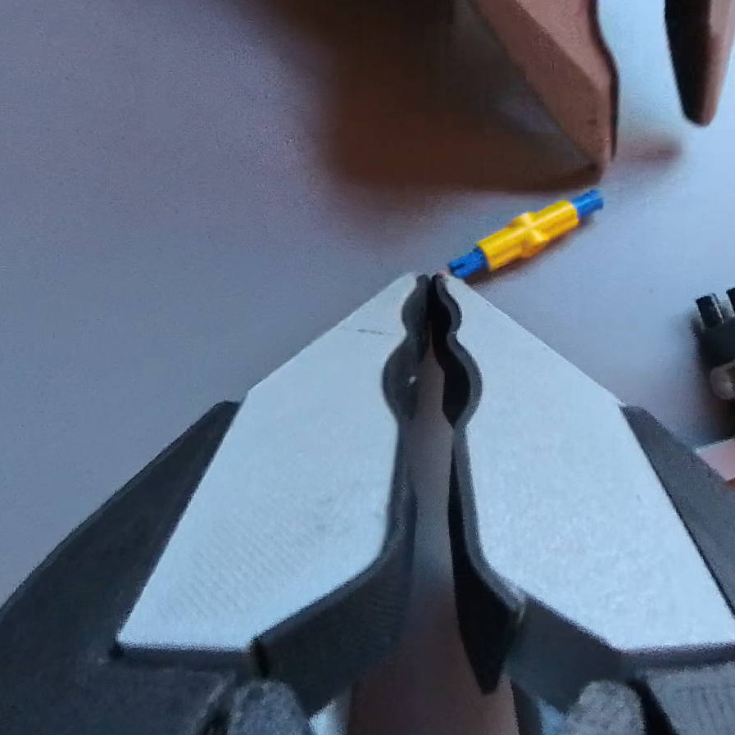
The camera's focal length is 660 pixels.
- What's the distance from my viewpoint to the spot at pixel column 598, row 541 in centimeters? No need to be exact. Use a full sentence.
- The camera is separated from the spot at pixel column 598, row 541 by 7 centimeters.
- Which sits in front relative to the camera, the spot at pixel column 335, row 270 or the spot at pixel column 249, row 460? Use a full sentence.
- Measured from the camera, the closer of the spot at pixel column 335, row 270 and the spot at pixel column 249, row 460 is the spot at pixel column 249, row 460.
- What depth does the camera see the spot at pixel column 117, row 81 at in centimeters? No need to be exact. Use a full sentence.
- In camera coordinates, the spot at pixel column 117, row 81 has a depth of 17 centimeters.
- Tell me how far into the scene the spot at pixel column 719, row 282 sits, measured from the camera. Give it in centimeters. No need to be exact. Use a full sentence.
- Looking through the camera, the spot at pixel column 719, row 282 is about 15 centimeters away.
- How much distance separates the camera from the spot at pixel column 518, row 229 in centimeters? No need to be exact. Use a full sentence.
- Looking through the camera, the spot at pixel column 518, row 229 is about 15 centimeters away.
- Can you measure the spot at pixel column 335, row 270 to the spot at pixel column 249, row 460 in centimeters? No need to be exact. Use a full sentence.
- The segment joining the spot at pixel column 335, row 270 and the spot at pixel column 249, row 460 has a length of 8 centimeters.
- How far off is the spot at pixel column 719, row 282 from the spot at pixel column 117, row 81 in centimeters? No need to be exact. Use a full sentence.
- The vector from the spot at pixel column 117, row 81 to the spot at pixel column 719, row 282 has a length of 16 centimeters.
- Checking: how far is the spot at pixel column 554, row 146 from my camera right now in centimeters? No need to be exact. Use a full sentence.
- Seen from the camera, the spot at pixel column 554, row 146 lies at a depth of 16 centimeters.
